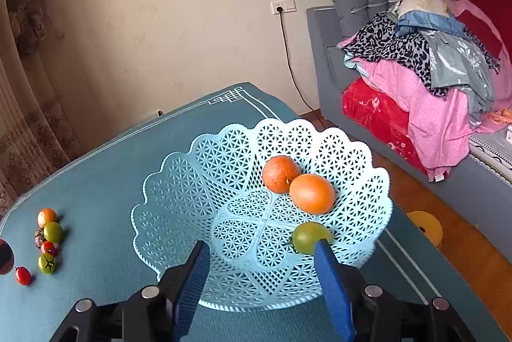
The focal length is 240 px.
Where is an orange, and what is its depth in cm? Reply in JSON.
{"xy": [313, 194], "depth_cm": 20.7}
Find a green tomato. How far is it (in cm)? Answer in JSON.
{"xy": [308, 233], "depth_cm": 18.2}
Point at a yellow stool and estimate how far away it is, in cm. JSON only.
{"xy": [425, 221], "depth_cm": 78.1}
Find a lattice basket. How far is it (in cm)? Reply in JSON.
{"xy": [209, 194], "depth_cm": 25.4}
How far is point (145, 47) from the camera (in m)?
1.10
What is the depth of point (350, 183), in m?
0.21
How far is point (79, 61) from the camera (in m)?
0.96
